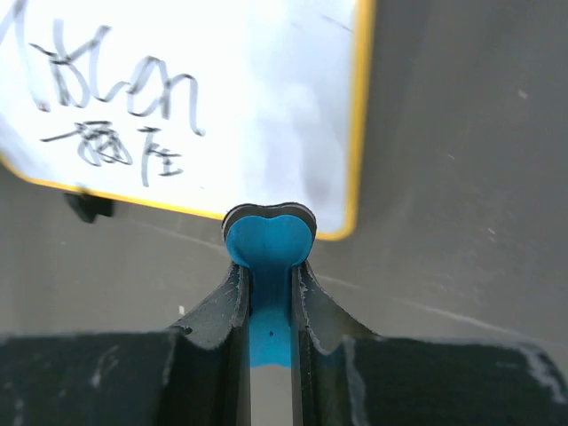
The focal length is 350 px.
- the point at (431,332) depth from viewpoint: 23.8 centimeters
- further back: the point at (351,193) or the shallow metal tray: not in the image
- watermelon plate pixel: watermelon plate not visible
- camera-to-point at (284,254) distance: 12.9 centimeters
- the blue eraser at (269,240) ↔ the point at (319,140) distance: 7.2 centimeters
